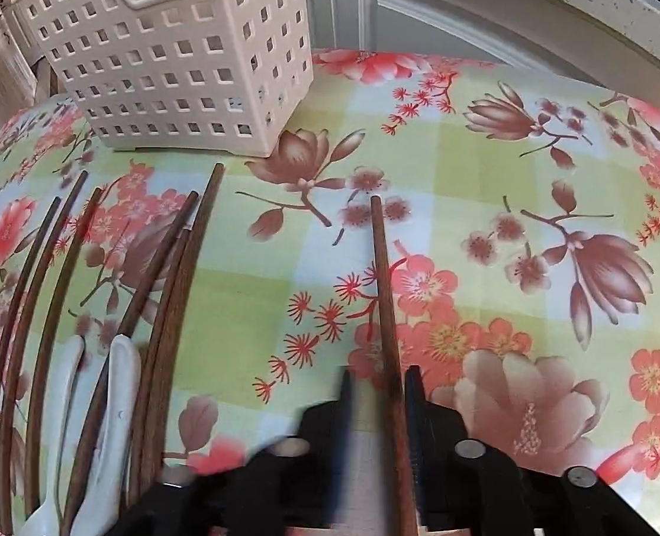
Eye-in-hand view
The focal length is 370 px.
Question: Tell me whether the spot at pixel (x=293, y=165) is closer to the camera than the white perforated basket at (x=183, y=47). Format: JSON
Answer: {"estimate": false}

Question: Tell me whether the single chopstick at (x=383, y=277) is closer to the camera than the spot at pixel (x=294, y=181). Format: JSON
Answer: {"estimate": true}

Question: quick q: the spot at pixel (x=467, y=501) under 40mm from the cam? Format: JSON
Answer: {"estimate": false}

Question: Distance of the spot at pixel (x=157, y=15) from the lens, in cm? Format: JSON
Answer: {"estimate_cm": 11.7}

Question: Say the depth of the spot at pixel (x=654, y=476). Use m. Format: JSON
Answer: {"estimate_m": 0.094}

